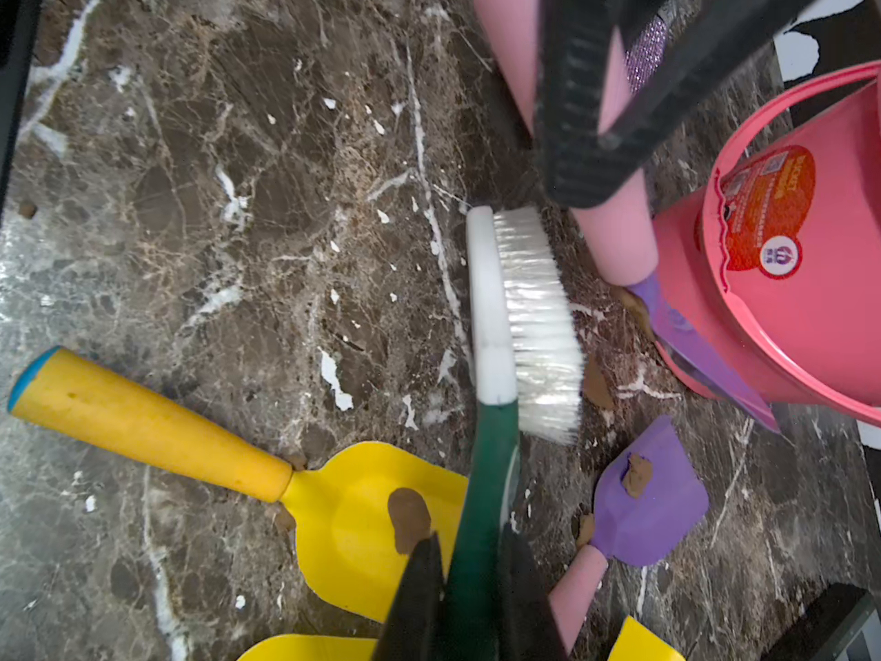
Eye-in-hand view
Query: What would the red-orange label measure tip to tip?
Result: Roughly 8.1 cm.
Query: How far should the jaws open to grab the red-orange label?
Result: Roughly 4.7 cm.
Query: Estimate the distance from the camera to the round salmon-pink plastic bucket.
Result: Roughly 23.4 cm.
